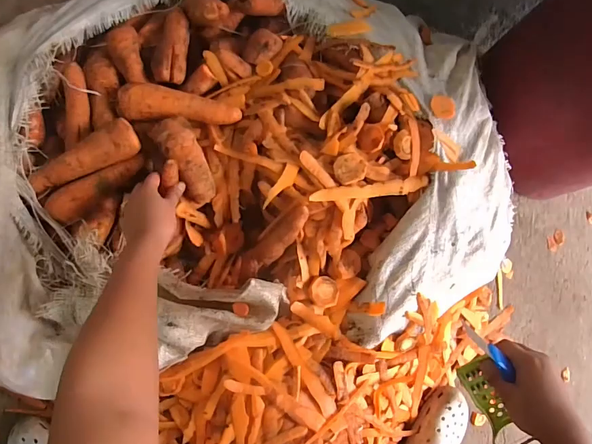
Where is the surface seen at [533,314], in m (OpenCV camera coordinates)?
(0.525, 0.180, 0.797)

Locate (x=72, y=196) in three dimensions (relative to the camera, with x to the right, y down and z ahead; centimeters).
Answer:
(-29.3, -4.5, 50.0)

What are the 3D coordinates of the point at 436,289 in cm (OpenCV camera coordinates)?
(20.4, 9.3, 58.0)

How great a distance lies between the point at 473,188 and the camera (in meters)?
0.58

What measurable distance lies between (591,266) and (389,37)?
79.6 centimetres

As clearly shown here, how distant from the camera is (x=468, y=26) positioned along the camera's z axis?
0.89 m

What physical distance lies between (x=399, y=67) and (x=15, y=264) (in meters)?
0.60

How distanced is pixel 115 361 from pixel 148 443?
66mm

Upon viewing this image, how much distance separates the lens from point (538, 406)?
28.9cm

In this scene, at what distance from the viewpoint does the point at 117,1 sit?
55.0 centimetres

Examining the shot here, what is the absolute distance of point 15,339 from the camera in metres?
0.45

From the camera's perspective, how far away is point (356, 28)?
0.59 meters

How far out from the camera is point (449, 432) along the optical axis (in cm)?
61.9

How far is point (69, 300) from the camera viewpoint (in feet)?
1.55

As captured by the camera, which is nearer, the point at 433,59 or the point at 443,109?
the point at 443,109

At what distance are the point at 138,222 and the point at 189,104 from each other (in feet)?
0.60

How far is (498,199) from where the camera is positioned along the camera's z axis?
614mm

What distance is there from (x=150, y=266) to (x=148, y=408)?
16.4 centimetres

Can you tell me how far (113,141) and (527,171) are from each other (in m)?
0.78
